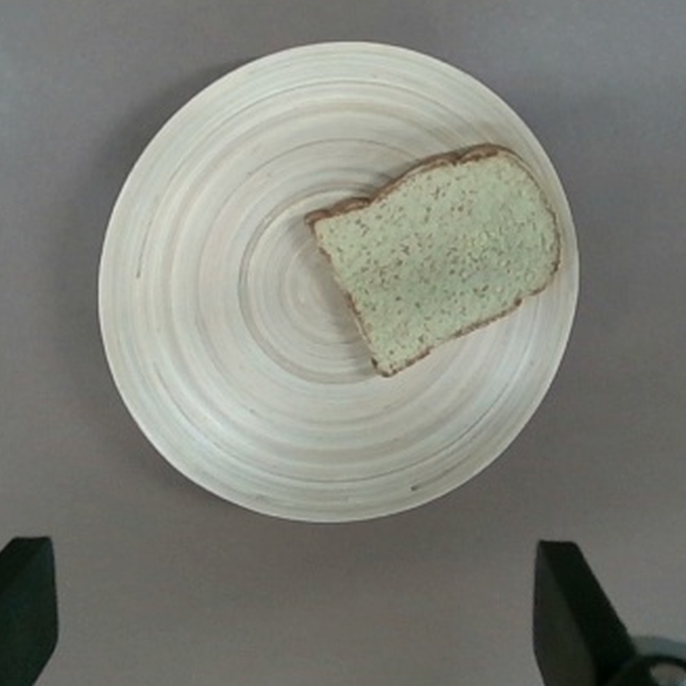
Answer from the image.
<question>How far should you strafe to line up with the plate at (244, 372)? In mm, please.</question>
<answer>Approximately 56 mm left.</answer>
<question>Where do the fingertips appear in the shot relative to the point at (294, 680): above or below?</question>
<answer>In the shot, the fingertips are above the point at (294, 680).</answer>
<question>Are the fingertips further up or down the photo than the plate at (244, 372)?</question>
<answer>In the photo, the fingertips appear further down.</answer>
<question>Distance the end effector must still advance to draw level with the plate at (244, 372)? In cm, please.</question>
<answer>The plate at (244, 372): 35.5 cm.</answer>
